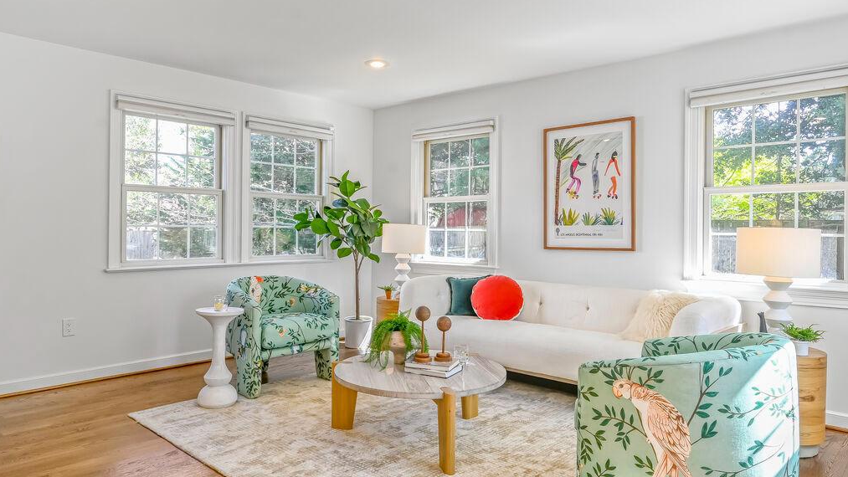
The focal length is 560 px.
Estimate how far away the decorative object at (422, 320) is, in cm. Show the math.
Edge pixels: (422, 306), (422, 363)
True size ≈ 31.8 cm
Apparent size = 363 - 306 = 57 px
Depth = focal length · true size / apparent size = 560 · 31.8 / 57 = 312.4 cm
